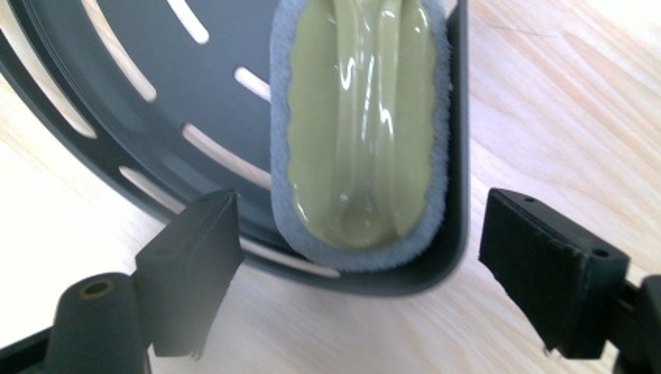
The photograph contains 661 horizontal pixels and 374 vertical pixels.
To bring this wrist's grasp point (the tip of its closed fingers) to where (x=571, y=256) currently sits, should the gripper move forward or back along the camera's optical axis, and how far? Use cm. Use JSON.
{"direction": "back", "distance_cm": 4.7}

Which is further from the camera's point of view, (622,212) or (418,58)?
(622,212)

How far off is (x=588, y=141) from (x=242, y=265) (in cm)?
19.3

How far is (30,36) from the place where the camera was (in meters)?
0.167

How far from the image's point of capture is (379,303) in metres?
0.181

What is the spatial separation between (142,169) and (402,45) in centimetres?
14.0

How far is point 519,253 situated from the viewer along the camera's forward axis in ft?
0.266

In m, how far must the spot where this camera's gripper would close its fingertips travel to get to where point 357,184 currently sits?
0.025

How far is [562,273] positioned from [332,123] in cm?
9.6

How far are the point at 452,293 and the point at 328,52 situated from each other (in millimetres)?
137

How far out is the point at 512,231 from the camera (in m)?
0.084

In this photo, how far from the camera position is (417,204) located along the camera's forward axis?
0.470 feet

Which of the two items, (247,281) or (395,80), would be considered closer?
(395,80)

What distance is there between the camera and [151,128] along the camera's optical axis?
176 mm

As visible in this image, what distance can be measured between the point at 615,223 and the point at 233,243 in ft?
0.642

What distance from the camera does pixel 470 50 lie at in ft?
0.565

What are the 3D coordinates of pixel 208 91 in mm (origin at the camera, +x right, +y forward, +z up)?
(-63, 175, 50)

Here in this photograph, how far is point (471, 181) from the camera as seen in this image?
0.578ft

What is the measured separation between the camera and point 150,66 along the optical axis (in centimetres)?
17.5

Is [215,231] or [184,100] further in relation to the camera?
[184,100]

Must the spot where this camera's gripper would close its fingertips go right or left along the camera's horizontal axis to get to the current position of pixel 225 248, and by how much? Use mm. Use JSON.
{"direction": "left", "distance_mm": 36}

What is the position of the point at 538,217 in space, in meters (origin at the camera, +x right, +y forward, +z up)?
(0.048, 0.077, -0.007)

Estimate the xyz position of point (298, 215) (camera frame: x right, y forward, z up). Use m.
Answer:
(-0.013, 0.148, -0.012)

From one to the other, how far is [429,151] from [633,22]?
0.132m

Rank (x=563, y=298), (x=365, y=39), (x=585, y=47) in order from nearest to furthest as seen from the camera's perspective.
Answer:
1. (x=563, y=298)
2. (x=365, y=39)
3. (x=585, y=47)

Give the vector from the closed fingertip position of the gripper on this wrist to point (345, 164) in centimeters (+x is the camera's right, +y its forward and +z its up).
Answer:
(-0.3, 2.4, 1.8)

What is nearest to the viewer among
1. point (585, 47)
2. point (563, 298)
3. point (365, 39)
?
point (563, 298)
